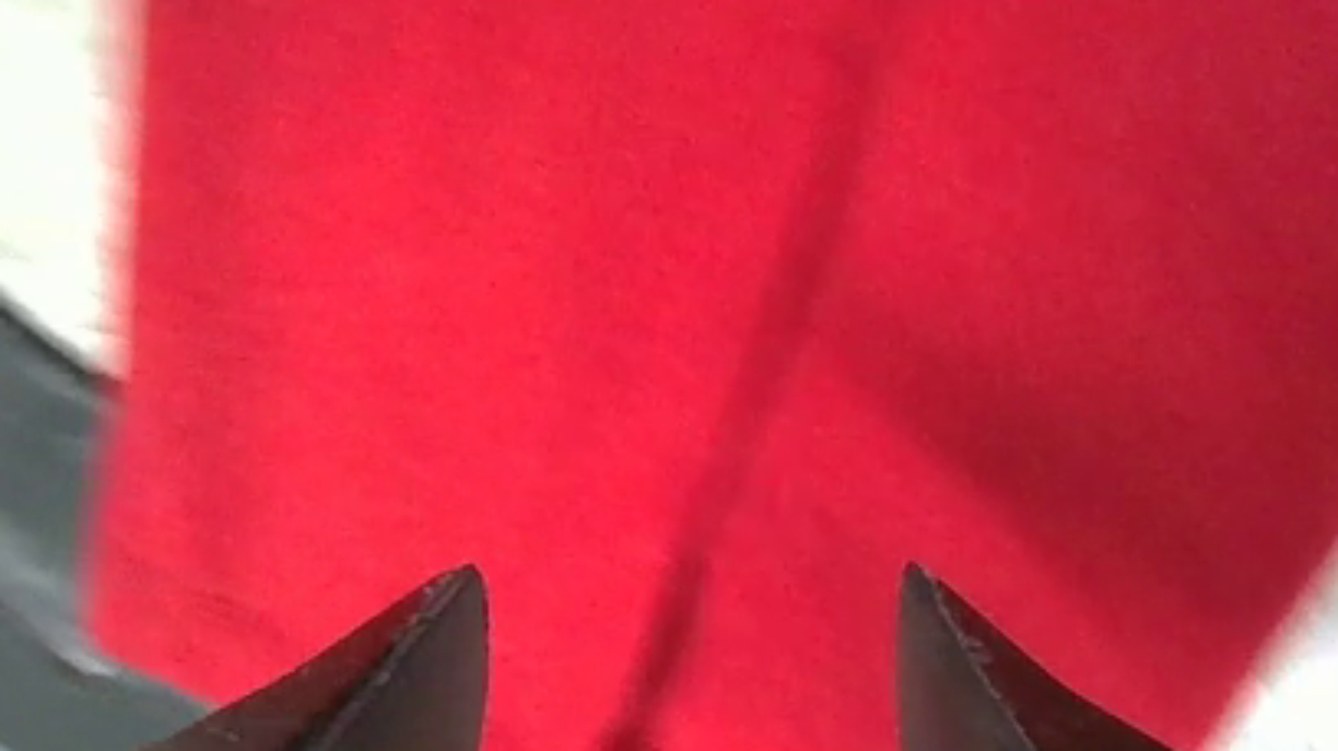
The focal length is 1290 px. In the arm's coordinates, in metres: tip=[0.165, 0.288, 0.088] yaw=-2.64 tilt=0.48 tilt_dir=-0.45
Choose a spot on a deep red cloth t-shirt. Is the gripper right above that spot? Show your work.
Deep red cloth t-shirt: at (765, 139)
Spot straight below the gripper: (833, 358)
Error right in the image ≈ -0.011 m
Error up in the image ≈ 0.036 m
Image right, in the arm's axes = (cos(yaw), sin(yaw)) = (cos(-2.64), sin(-2.64)) = (-0.877, -0.481)
Image up, in the arm's axes = (-sin(yaw), cos(yaw)) = (0.481, -0.877)
Move = error right × image right + error up × image up = -0.011 × (-0.877, -0.481) + 0.036 × (0.481, -0.877) = (0.027, -0.026) m
Goal = tip + move = (0.165, 0.288) + (0.027, -0.026) = (0.192, 0.262) m
Distance to move = √(0.027² + (-0.026)²) = 0.037 m
Lined up (within 0.02 m)? 0.037 ≥ 0.02, so no
